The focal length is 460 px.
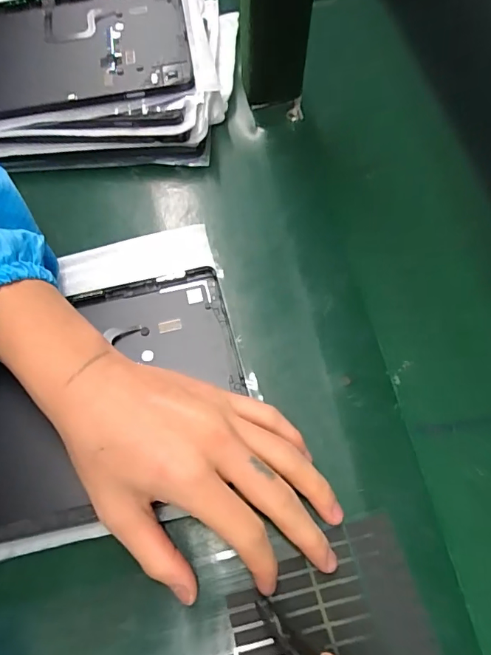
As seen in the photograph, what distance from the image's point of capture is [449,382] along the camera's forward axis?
302 millimetres

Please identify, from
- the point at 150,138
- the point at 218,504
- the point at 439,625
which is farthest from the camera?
the point at 150,138

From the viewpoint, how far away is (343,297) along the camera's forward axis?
32.4 cm

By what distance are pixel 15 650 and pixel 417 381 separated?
0.28m

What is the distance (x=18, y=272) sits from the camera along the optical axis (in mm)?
265

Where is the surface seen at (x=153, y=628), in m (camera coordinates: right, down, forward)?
(-0.048, 0.159, 0.228)

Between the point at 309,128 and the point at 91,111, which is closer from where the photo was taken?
the point at 91,111

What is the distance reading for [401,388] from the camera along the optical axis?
0.30 m

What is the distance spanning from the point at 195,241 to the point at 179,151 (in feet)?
0.29

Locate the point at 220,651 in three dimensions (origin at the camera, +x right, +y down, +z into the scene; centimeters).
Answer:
(-1.3, 16.7, 22.5)

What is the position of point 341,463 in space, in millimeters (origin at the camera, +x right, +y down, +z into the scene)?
(56, 80, 270)

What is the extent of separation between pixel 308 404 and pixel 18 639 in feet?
0.69

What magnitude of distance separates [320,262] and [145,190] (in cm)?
15.3

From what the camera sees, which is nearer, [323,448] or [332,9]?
[323,448]

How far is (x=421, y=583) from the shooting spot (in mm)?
237

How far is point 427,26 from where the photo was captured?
0.52 m

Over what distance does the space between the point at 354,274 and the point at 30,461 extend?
25.3cm

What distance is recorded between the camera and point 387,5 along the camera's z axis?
0.51 m

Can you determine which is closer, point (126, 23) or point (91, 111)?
point (91, 111)

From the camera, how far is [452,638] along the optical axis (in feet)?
0.74

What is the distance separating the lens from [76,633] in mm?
228

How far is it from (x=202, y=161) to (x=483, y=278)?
225 millimetres

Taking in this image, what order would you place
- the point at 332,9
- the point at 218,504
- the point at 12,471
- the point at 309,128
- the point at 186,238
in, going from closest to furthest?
the point at 218,504, the point at 12,471, the point at 186,238, the point at 309,128, the point at 332,9
